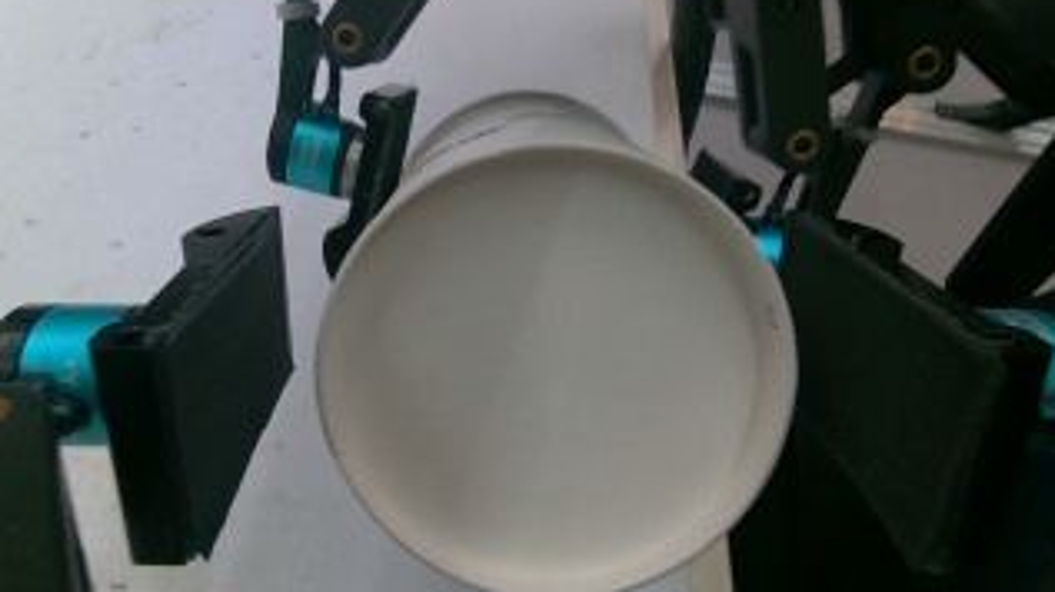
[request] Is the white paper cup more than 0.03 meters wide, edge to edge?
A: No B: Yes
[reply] B
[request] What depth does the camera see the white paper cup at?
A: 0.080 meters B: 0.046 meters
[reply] A
